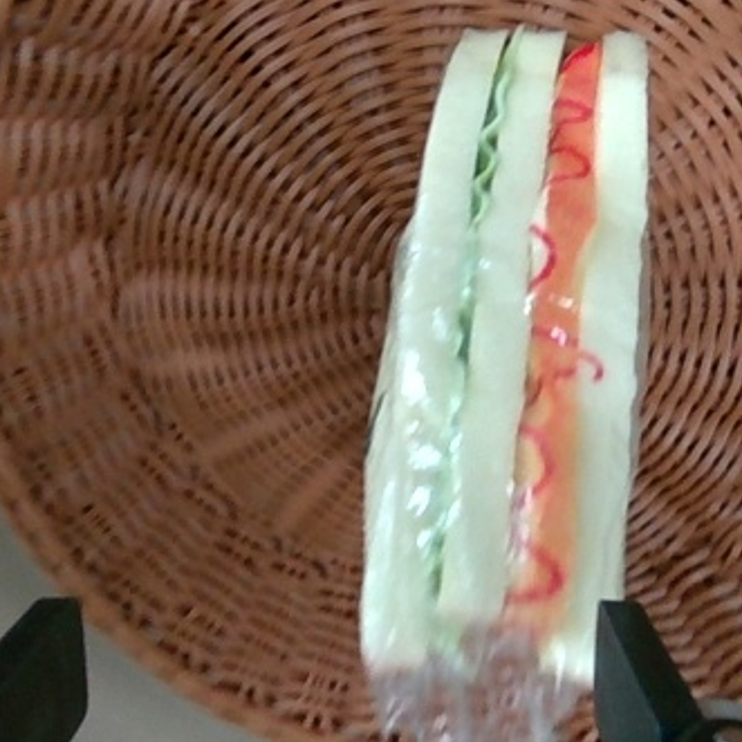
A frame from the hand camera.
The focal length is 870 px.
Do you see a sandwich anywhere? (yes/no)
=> Yes.
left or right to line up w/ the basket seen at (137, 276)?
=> Left.
